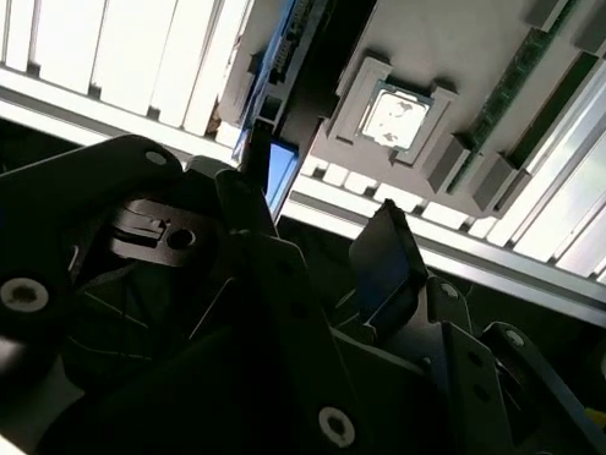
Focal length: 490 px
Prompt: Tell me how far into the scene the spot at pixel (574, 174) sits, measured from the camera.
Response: around 0.348 m

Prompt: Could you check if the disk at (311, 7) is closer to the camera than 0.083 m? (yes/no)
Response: no

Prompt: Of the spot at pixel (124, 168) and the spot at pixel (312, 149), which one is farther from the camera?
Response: the spot at pixel (312, 149)

